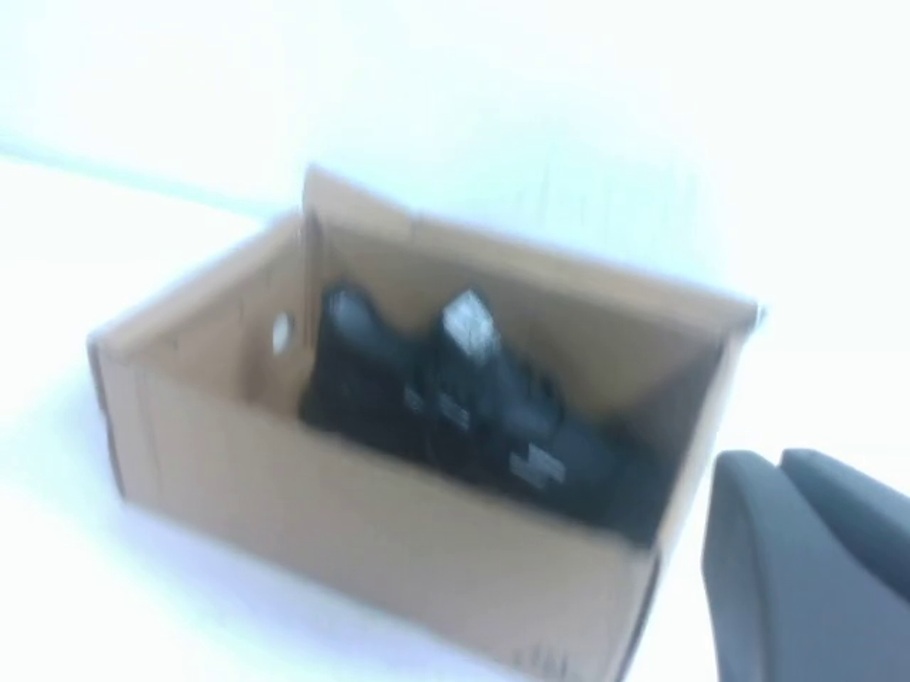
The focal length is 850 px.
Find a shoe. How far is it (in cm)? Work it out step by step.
Location: (447, 398)
Edge pixels: (319, 331), (599, 435)
Size in the image = √((599 − 319)² + (435 − 331)²) = 299 px
True size ≈ 17.7 cm
Depth = focal length × true size ÷ size in the image = 850 × 17.7 ÷ 299 = 50.3 cm
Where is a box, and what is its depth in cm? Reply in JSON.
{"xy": [535, 590], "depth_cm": 38.8}
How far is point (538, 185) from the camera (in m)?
0.732
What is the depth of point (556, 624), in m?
0.395
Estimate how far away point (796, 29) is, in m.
0.587
